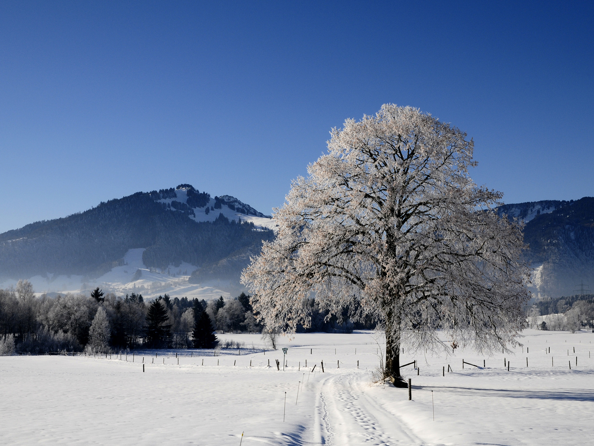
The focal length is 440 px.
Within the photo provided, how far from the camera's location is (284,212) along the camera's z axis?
21554 mm

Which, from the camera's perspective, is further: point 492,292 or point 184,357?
point 184,357

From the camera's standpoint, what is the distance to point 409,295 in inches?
793

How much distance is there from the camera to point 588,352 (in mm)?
67483

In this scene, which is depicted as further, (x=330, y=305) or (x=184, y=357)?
(x=184, y=357)

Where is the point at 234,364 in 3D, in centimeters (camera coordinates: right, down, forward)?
(-775, 1739, 5421)

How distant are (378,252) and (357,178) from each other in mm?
3709

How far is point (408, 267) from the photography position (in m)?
20.0

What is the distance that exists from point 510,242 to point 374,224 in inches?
230

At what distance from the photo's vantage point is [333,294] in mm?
21530

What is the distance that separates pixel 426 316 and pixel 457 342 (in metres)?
1.93

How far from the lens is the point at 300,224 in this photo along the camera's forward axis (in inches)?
842

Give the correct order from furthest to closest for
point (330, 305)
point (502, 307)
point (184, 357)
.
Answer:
point (184, 357) → point (330, 305) → point (502, 307)

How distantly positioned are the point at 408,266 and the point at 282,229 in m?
6.24

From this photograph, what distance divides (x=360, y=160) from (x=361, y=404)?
36.3ft

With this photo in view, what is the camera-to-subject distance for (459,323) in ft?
64.4

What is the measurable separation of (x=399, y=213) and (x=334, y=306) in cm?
554

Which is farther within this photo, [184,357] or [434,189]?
[184,357]

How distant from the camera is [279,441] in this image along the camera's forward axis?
12256 mm

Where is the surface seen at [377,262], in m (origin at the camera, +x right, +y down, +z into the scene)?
(3.62, 1.79, 19.70)

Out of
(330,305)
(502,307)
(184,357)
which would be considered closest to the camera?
(502,307)

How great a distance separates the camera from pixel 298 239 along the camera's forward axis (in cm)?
2150

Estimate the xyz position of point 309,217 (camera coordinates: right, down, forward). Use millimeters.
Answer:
(644, -256, 21495)
